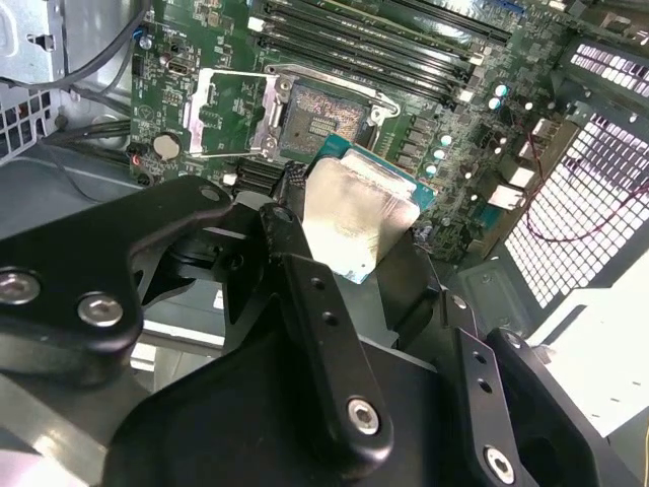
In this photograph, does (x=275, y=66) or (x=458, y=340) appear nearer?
(x=458, y=340)

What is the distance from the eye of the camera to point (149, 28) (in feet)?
0.89

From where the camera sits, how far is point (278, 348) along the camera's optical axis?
2.97 inches

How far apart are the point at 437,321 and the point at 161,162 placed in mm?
283

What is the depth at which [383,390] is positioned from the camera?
7.7 centimetres

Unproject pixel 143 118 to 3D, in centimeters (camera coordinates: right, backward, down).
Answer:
(-13.7, -30.7, -9.5)

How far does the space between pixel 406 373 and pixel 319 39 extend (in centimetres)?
24.9

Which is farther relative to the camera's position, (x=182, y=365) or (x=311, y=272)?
(x=182, y=365)

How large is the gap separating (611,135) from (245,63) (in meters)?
0.24

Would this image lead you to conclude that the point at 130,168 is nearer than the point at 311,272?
No

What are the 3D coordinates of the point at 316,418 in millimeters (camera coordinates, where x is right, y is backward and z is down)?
(-1, -61, 27)

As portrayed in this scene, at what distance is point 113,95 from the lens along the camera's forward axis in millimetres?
313

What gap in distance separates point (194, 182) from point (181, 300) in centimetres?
15.9

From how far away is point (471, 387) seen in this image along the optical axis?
0.08 meters

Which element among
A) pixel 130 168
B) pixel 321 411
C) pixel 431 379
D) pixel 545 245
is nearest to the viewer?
pixel 321 411

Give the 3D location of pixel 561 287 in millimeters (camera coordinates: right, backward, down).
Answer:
(150, -251, 29)

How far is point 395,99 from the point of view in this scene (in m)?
0.29

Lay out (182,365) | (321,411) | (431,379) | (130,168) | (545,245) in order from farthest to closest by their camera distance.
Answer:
(182,365)
(130,168)
(545,245)
(431,379)
(321,411)

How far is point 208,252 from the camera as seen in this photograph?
0.346 feet

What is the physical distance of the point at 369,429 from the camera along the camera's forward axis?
0.06 metres

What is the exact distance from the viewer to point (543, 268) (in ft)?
0.89

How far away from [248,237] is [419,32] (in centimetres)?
22.5

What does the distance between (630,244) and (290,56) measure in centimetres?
23.4
